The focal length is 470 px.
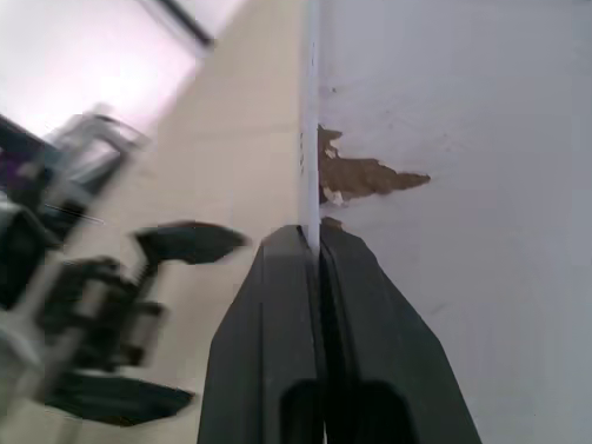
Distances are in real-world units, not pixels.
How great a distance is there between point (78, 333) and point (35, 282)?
0.034 meters

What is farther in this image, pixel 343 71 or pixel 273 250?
pixel 343 71

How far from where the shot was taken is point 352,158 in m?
0.121

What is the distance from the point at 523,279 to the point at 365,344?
0.242 ft

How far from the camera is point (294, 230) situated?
0.294 ft

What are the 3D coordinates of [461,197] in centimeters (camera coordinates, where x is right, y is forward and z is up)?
(4.3, 12.2, 0.6)

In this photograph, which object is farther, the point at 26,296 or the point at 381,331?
the point at 26,296

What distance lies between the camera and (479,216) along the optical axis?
0.122 meters

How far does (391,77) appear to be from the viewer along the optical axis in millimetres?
129

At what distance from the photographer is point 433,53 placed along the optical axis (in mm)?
133

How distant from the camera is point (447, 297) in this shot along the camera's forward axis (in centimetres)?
11.6

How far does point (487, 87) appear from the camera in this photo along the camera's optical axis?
0.133 metres

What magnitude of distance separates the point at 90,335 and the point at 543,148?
0.216 meters

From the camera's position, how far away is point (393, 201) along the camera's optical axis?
120mm

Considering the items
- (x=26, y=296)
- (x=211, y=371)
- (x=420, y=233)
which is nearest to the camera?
(x=211, y=371)

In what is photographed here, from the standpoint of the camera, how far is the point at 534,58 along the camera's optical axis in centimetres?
13.9

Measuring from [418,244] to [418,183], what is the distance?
1.6 centimetres

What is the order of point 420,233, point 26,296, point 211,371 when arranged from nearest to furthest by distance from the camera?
1. point 211,371
2. point 420,233
3. point 26,296

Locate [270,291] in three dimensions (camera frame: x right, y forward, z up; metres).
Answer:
(-0.004, 0.071, -0.011)

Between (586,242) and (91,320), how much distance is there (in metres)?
0.218

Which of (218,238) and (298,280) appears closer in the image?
(298,280)

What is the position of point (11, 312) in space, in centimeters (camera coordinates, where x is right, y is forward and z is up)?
(-14.0, 21.9, -4.5)

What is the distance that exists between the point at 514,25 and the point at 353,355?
0.405 feet
